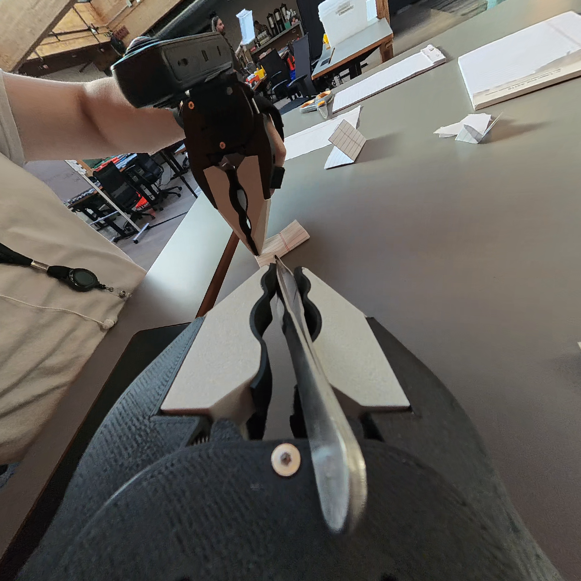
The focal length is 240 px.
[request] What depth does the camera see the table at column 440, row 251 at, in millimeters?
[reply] Approximately 189 millimeters.
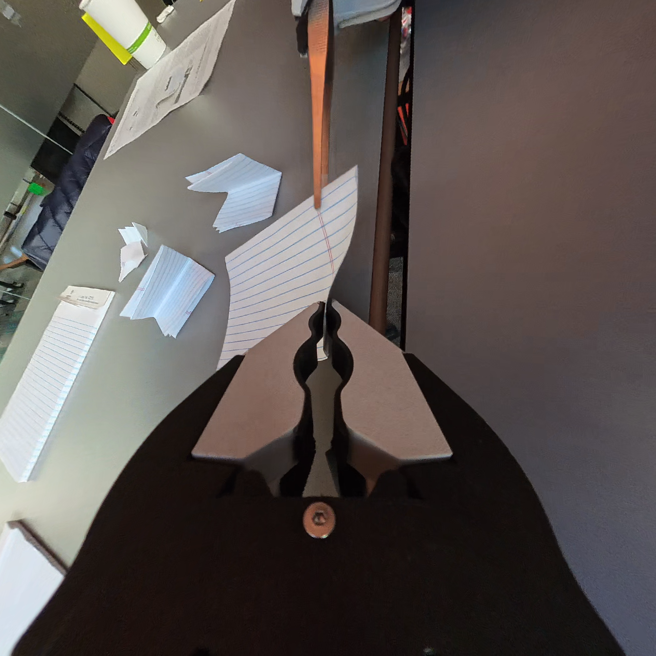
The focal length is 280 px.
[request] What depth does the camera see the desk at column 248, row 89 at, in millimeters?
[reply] Approximately 318 millimeters.
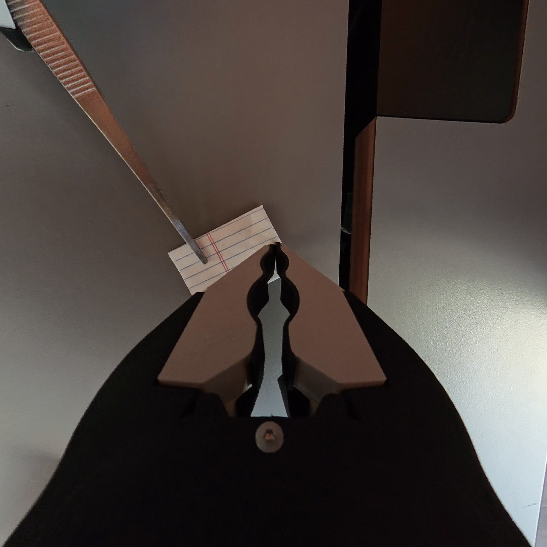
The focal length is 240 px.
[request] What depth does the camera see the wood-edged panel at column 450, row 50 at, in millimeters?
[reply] Approximately 147 millimeters.
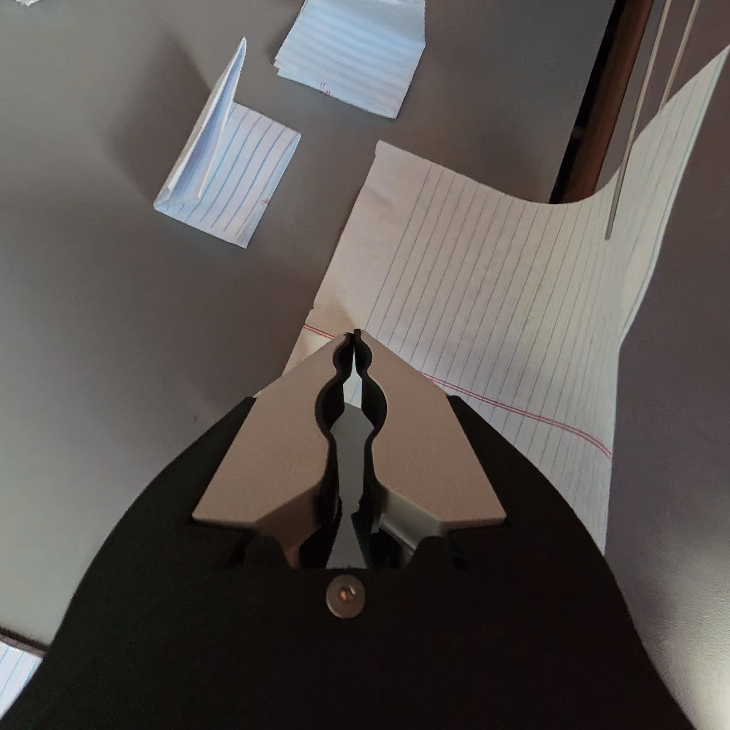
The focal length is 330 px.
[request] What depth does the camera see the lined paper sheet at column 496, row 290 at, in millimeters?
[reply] Approximately 165 millimeters.
